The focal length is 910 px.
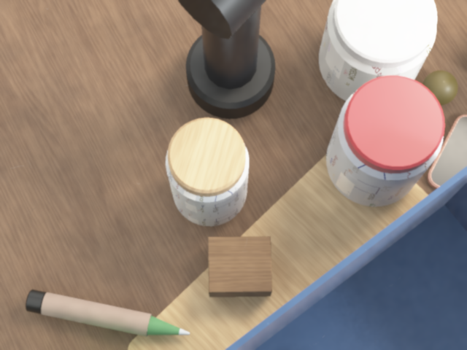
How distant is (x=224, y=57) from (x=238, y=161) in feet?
0.29

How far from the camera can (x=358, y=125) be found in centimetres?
67.2

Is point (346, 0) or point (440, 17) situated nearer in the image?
point (346, 0)

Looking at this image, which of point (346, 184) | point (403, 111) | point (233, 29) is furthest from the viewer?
point (346, 184)

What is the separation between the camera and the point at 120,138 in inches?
31.05

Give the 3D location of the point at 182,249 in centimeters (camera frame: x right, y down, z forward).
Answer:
(-4.3, 6.2, 76.4)

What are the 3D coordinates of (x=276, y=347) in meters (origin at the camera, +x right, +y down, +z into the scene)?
(0.035, 0.140, 0.740)

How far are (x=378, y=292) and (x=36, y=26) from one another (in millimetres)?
379

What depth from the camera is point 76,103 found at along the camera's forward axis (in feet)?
2.61

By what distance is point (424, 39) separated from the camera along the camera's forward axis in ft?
2.31

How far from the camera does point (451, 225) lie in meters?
0.77

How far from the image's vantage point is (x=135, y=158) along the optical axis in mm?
784

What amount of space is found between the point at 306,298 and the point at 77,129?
0.946 feet

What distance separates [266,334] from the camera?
0.66 metres

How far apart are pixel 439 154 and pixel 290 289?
0.563 ft

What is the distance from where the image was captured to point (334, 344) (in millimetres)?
741

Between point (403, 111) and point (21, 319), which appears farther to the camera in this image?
point (21, 319)
